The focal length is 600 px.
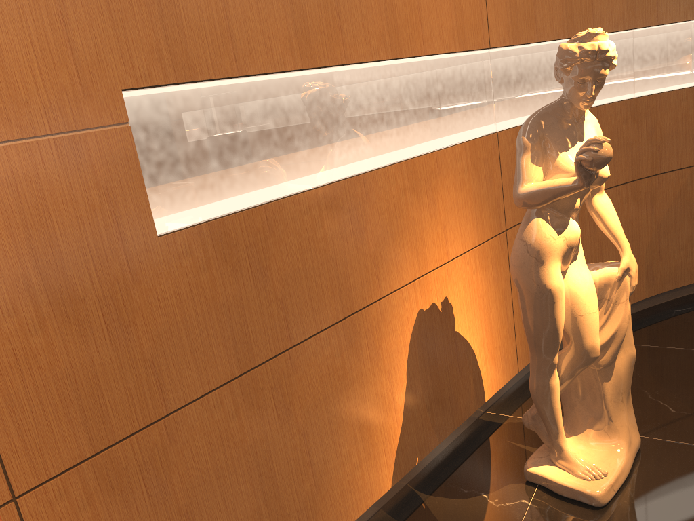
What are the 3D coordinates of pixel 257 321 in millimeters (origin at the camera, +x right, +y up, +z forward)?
(-295, -201, 1988)

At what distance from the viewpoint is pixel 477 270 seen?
2.99 metres

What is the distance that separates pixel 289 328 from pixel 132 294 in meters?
0.60

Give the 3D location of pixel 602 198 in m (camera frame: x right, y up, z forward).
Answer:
(1.03, 0.25, 2.42)

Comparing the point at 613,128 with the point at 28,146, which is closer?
the point at 28,146

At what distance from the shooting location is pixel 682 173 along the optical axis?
3990mm

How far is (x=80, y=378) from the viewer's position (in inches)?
61.8

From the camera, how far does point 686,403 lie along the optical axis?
119 inches

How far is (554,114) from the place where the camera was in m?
2.22

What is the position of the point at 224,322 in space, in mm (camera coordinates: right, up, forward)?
(-385, -195, 1890)

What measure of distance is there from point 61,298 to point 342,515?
143 centimetres

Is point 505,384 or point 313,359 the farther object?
point 505,384

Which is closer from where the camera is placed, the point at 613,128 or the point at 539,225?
the point at 539,225

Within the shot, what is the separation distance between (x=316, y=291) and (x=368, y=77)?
846 millimetres

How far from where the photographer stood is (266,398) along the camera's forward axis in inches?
80.3

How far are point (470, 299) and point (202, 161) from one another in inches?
64.3

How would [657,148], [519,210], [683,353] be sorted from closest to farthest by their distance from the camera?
[519,210], [683,353], [657,148]

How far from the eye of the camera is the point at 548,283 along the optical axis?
89.1 inches

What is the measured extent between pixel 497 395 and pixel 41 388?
2.48m

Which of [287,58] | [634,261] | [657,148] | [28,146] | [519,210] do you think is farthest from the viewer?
[657,148]

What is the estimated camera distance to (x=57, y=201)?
1495 millimetres

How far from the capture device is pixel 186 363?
180cm

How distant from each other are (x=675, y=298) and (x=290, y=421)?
3341 millimetres
